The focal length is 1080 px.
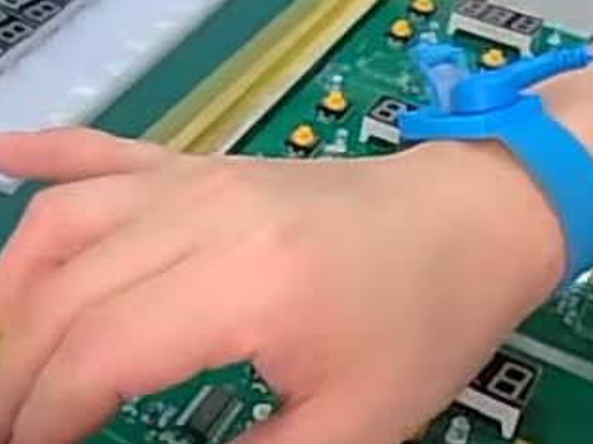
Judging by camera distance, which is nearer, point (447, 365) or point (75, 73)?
point (447, 365)

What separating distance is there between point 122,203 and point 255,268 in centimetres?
4.4

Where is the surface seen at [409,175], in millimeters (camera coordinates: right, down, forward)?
(27, -11, 262)

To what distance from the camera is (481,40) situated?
0.50 meters

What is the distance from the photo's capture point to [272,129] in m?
0.43

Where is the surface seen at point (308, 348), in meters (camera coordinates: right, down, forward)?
(0.002, 0.026, 0.227)

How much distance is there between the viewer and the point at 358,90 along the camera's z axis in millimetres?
461

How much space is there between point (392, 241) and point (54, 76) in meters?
0.22

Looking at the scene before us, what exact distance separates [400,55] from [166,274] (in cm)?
28.3

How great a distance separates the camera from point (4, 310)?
24.6 centimetres

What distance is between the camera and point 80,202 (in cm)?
24.8

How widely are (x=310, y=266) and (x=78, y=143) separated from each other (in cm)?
7.3

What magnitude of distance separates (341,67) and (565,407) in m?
0.19

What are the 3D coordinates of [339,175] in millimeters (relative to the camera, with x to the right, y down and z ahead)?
(10, -11, 254)

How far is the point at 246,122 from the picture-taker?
0.43 metres

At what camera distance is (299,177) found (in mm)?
249

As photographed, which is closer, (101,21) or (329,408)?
(329,408)

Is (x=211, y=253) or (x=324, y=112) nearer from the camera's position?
(x=211, y=253)

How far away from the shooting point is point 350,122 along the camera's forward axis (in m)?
0.43

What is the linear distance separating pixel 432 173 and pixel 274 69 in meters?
0.20

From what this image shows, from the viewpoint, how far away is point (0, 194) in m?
0.37
